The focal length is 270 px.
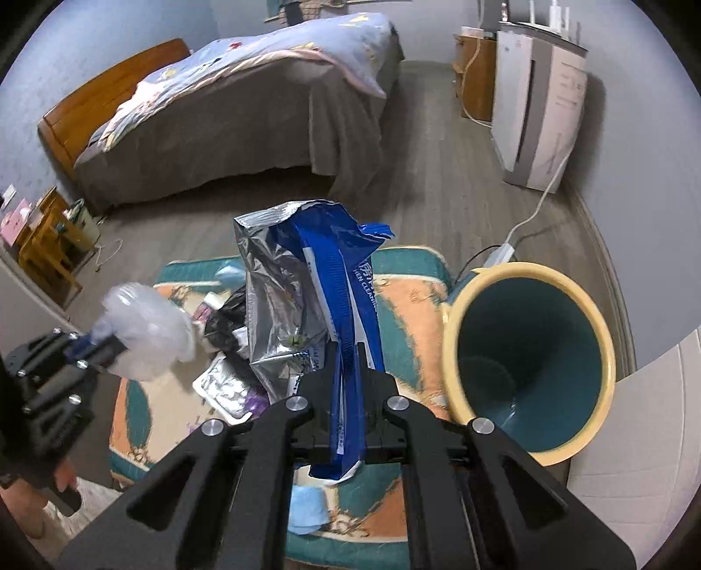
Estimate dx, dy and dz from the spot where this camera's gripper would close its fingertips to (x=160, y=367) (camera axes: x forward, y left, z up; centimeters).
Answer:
(1.7, 12.9, -1.9)

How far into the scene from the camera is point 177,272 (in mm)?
444

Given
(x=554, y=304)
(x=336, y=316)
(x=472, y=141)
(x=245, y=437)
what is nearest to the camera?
(x=245, y=437)

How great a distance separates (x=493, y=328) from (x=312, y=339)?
385mm

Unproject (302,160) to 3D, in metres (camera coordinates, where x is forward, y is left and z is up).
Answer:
(0.723, 0.130, 0.370)

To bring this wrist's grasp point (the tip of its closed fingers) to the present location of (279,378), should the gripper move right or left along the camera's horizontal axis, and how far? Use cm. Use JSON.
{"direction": "left", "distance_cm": 3.5}

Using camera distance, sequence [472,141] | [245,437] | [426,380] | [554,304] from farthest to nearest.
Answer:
[472,141]
[554,304]
[426,380]
[245,437]

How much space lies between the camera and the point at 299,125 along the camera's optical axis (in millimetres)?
629

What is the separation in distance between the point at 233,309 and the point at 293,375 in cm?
23.0

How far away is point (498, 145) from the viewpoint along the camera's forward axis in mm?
877

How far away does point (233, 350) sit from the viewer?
0.28 metres

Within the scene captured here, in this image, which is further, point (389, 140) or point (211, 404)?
point (389, 140)

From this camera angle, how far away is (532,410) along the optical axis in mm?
364

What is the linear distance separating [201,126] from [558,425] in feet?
3.86

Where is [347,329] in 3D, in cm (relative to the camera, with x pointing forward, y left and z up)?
(11.8, 0.0, -1.9)

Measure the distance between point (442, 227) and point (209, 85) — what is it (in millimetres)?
860

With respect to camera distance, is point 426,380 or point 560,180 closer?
point 426,380

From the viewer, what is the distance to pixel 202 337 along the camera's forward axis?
13.10 inches

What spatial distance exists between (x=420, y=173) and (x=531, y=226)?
43.4 cm

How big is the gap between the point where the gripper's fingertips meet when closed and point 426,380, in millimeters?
187

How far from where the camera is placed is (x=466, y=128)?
3.599 feet

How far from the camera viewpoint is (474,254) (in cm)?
66.4

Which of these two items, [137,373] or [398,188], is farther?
[398,188]

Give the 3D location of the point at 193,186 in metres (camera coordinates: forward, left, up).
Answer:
(0.933, 0.636, 0.418)

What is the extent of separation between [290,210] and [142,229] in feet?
4.43

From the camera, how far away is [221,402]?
297mm

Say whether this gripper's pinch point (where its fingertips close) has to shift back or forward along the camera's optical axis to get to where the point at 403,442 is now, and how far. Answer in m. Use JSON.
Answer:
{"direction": "back", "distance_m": 0.062}
